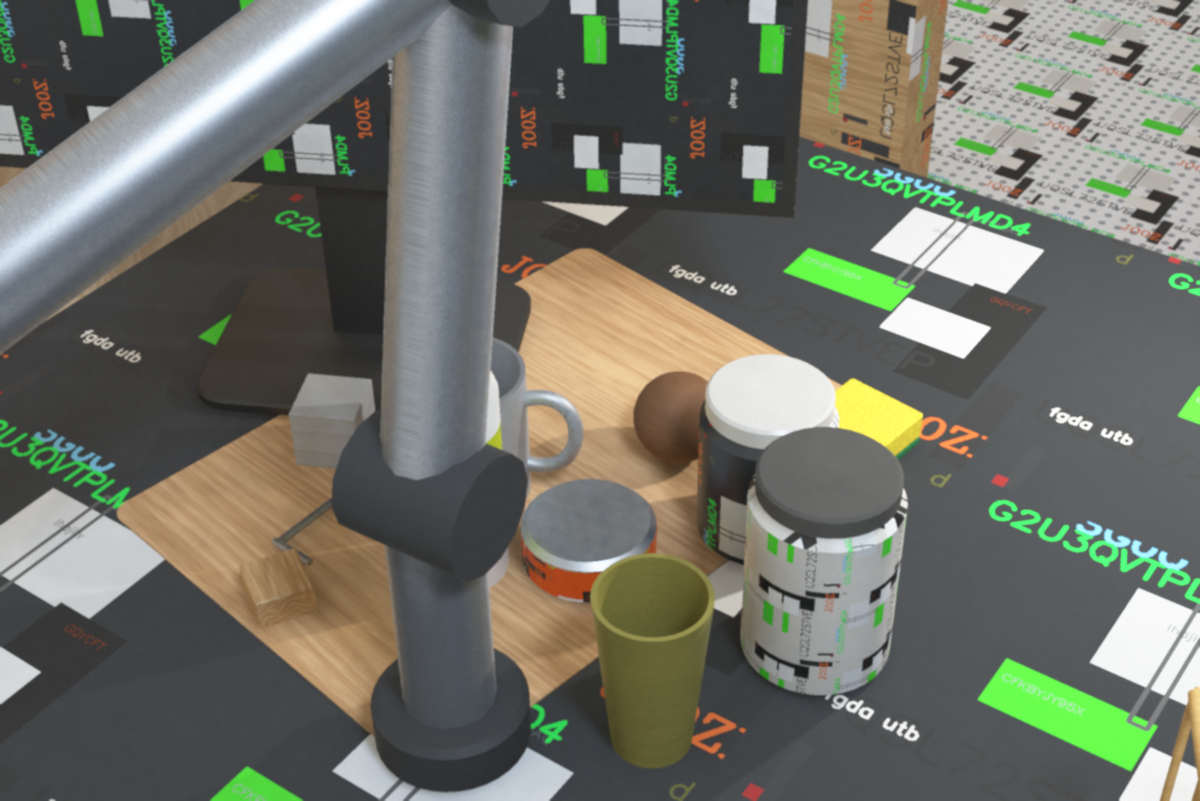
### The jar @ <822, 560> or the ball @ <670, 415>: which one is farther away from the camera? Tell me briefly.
Looks like the ball.

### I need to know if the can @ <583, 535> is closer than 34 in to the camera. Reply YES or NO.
NO

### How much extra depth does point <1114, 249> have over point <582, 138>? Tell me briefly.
About 9.1 in further away.

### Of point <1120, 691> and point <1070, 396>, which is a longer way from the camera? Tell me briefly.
point <1070, 396>

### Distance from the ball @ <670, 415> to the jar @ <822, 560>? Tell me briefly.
Best guess: 8.8 in.

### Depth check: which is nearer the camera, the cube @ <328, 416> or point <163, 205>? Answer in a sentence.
Point <163, 205> is nearer the lens.

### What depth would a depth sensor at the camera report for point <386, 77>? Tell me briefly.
45.6 in from the camera.

